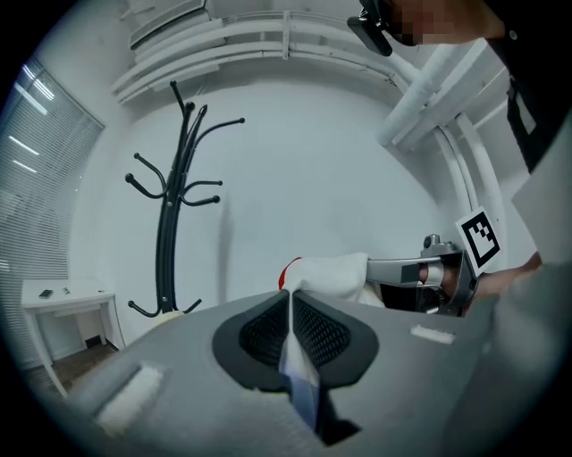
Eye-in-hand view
Please compute the straight-line distance between the point at (315,179) and the point at (260,270). I need it in m. A rough figure will do. Reply in plain English.
Somewhere around 0.58 meters.
Guess how far the point at (401,154) is from the lens. I need it in m. A rough figure will do. Reply in plain English.
Approximately 0.83 meters.
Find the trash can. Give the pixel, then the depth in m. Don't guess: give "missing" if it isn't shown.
missing
Where in the image do you see a coat stand, and how far from the camera (in m)? Don't guess: give "missing" if it isn't shown.
(174,206), 0.30 meters
